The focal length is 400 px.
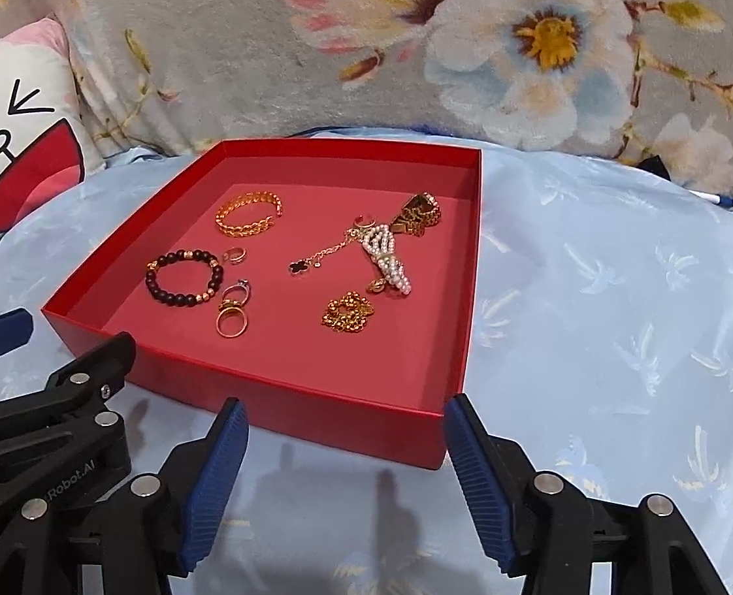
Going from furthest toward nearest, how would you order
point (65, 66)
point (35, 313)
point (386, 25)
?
point (65, 66) > point (386, 25) > point (35, 313)

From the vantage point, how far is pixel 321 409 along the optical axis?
0.155 metres

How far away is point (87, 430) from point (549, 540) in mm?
110

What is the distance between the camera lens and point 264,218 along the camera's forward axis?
1.074ft

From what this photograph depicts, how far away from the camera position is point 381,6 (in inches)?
12.68

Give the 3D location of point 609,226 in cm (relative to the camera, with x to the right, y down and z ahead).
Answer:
(20.2, -5.9, 28.9)

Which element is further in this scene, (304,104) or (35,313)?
(304,104)

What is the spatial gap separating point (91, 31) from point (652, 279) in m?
0.701

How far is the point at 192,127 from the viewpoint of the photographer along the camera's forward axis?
46.8cm

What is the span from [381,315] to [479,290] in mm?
69

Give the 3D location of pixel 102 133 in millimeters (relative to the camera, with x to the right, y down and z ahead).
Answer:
(-415, -264, 503)

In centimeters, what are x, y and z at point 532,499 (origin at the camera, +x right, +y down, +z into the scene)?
(3.4, 4.1, 7.0)

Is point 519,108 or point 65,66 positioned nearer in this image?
point 519,108

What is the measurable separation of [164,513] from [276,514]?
0.103 meters

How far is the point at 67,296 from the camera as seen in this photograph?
0.680 ft

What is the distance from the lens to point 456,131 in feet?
1.375

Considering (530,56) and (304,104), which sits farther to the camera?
(304,104)

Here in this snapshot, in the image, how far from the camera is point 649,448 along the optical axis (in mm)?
165

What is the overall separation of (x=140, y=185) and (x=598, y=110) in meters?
0.509

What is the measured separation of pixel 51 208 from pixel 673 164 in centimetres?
74.7

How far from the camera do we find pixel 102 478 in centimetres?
8.6

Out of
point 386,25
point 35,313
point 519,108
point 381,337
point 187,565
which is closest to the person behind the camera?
point 187,565

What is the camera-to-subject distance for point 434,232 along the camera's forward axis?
300 mm
